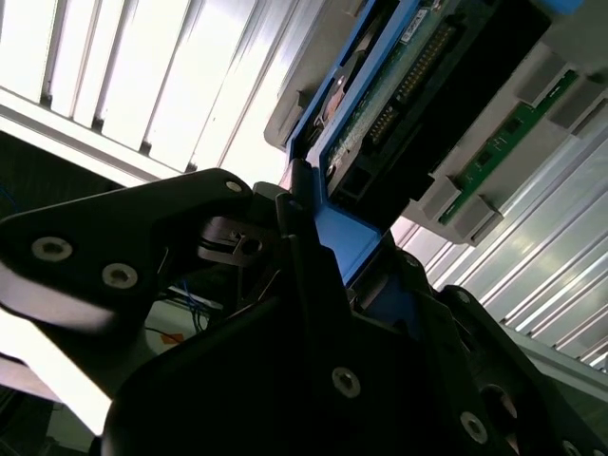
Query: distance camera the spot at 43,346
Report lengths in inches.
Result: I'd say 2.6 in.
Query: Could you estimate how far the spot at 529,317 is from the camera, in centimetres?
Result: Close to 39.9 cm.
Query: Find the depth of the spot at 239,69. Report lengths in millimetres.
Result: Looks like 275 mm.
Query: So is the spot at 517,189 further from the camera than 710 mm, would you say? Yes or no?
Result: no
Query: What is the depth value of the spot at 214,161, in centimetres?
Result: About 31.3 cm.
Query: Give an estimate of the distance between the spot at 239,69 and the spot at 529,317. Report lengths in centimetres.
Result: Close to 38.0 cm.
